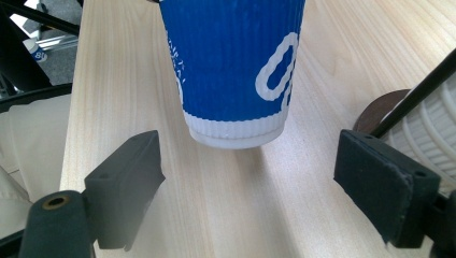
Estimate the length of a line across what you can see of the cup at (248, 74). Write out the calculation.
Actual size: about 5.0 cm
Endpoints: (175, 74), (291, 74)
Size in the image = 291 - 175 = 116 px
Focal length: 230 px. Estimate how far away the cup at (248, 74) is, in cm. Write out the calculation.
Distance = focal length * actual size / size in the image = 230 * 5.0 / 116 = 9.9 cm
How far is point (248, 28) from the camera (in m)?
0.08
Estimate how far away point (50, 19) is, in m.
1.10
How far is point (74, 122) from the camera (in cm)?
20.1
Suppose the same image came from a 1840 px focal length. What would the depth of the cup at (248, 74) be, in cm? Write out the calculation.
Distance = focal length * actual size / size in the image = 1840 * 5.0 / 116 = 79.3 cm
